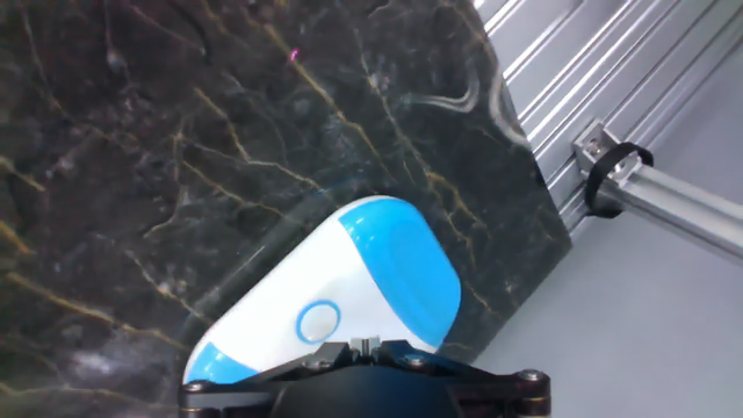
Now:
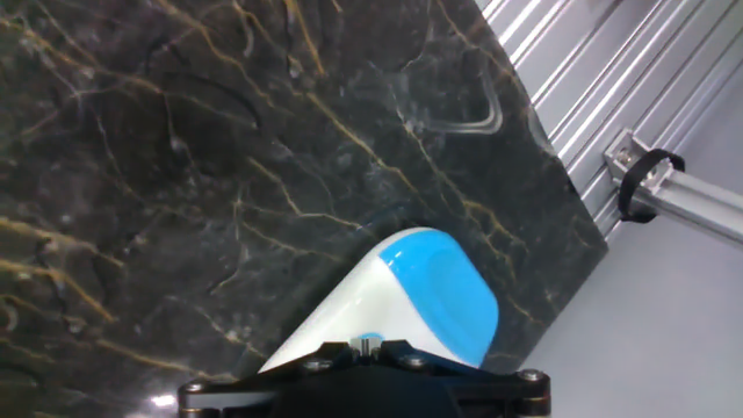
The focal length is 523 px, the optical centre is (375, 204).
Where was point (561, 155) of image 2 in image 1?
[530, 138]
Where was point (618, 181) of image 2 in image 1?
[585, 174]
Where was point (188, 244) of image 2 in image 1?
[120, 176]
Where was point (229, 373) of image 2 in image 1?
[158, 330]
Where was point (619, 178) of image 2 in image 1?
[587, 170]
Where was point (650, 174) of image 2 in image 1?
[618, 167]
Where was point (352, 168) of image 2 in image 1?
[309, 118]
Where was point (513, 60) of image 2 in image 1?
[488, 27]
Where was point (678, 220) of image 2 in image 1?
[644, 215]
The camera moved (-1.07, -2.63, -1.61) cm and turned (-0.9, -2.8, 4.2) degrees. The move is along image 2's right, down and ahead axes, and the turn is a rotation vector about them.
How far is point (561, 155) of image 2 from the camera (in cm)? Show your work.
In image 1: (530, 138)
Lens distortion: small
With the camera's turn undone = (530, 138) rotated by (0.9, 2.8, -4.2) degrees = (553, 116)
Disparity in y = 116 - 155 = -39 px
Pixels from centre = 116 - 204 = -88 px
Depth = (focal length * move down - pixels from centre * move ahead) / disparity = (523 * (-2.63) - (-88) * (-1.61)) / (-39) = (-1375.49 - 141.68) / (-39) = -1517.17 / (-39) = 38.9 cm
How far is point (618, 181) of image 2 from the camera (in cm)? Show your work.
In image 1: (585, 174)
Lens distortion: small
With the camera's turn undone = (585, 174) rotated by (0.9, 2.8, -4.2) degrees = (612, 148)
Disparity in y = 148 - 181 = -33 px
Pixels from centre = 148 - 204 = -56 px
Depth = (focal length * move down - pixels from centre * move ahead) / disparity = (523 * (-2.63) - (-56) * (-1.61)) / (-33) = (-1375.49 - 90.16) / (-33) = -1465.65 / (-33) = 44.4 cm
